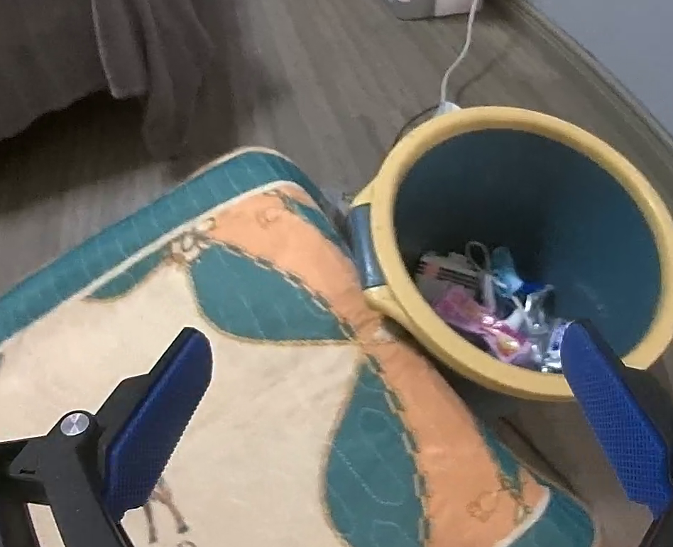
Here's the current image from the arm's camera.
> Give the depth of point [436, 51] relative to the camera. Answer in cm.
82.9 centimetres
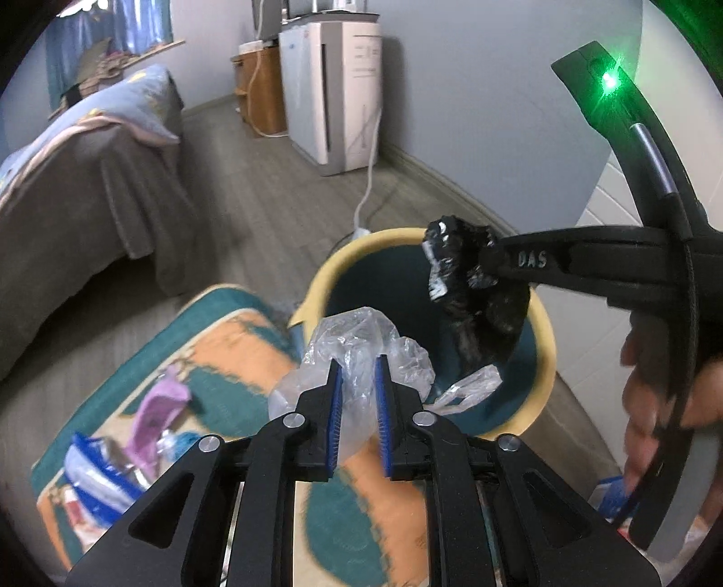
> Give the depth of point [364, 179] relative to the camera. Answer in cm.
90.9 centimetres
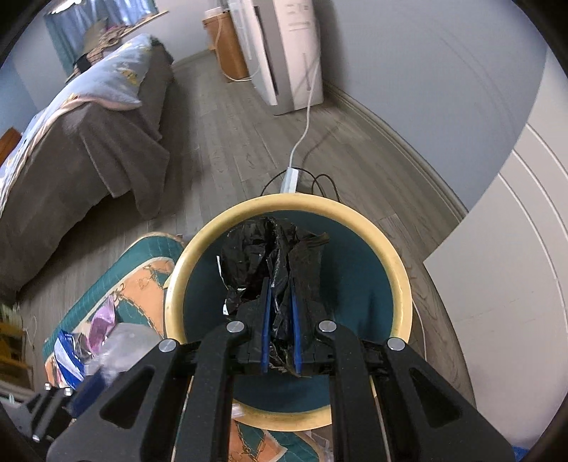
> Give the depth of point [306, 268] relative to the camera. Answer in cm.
11.9 centimetres
